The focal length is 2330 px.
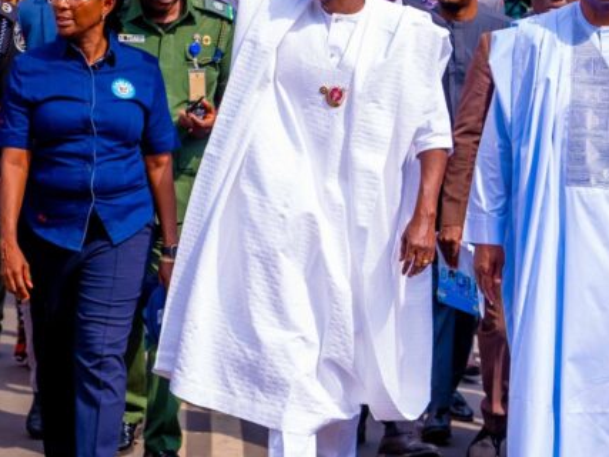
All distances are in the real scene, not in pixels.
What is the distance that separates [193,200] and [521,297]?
1.13 metres

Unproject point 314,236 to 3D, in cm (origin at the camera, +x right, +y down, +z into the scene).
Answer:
(3, 3, 760)

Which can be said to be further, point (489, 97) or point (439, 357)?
point (439, 357)

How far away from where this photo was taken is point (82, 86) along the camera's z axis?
301 inches

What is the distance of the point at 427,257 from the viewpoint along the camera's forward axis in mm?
7565

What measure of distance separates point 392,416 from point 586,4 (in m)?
1.51

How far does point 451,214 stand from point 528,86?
0.53 m

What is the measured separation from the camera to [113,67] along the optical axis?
7.73 m

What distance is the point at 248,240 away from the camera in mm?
7598

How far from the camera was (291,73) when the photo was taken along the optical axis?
299 inches

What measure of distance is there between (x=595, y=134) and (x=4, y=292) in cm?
467

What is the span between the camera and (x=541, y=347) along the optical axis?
24.3 feet

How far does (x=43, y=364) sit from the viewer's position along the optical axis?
26.1 feet

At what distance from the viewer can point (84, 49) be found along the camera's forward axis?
25.3 ft

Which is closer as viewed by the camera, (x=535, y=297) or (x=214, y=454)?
(x=535, y=297)

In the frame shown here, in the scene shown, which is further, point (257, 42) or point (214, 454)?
point (214, 454)

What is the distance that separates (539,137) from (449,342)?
1.93 metres

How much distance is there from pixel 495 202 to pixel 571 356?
1.87 ft

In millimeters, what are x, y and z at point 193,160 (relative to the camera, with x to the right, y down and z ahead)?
(-410, -250, 8577)

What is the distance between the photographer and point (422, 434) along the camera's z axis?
9270 mm

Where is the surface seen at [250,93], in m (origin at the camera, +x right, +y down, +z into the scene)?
(-0.18, -0.44, 7.63)
